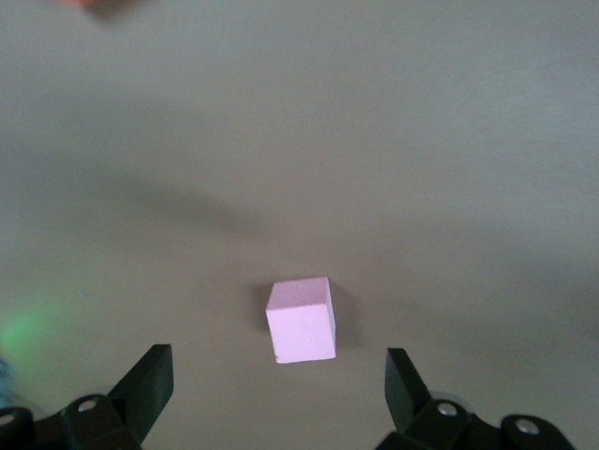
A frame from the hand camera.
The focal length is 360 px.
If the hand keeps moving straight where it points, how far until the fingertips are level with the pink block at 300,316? Something like 17.5 cm.
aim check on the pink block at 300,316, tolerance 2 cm Nope.
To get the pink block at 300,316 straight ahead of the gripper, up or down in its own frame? It's down in the gripper's frame.
